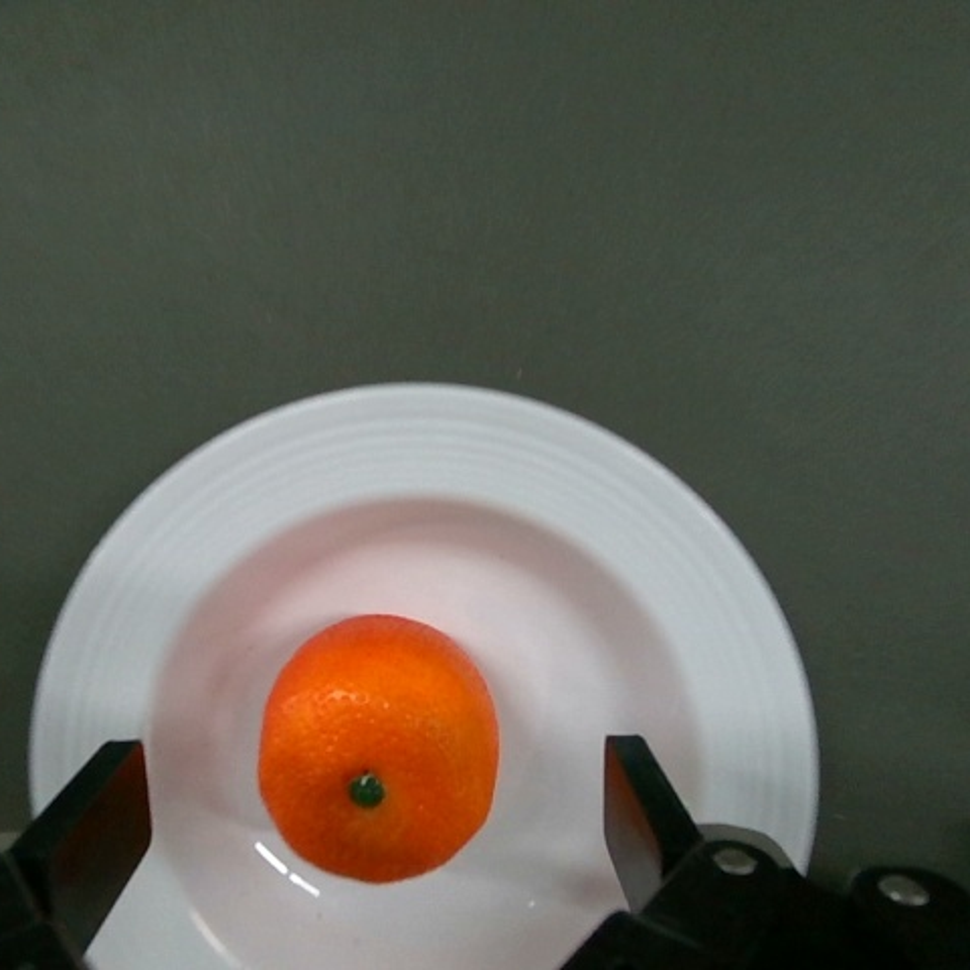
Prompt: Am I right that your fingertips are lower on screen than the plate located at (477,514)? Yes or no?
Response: Yes.

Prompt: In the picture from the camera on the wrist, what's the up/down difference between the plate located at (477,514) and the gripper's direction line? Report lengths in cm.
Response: About 5.1 cm up.

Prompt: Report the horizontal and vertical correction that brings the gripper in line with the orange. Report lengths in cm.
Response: The offset is 0.2 cm to the left and 0.3 cm up.

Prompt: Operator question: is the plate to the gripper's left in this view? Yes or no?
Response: No

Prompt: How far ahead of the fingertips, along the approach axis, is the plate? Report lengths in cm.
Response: About 6.7 cm.

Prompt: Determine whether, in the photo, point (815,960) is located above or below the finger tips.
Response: In the photo, point (815,960) is below the finger tips.

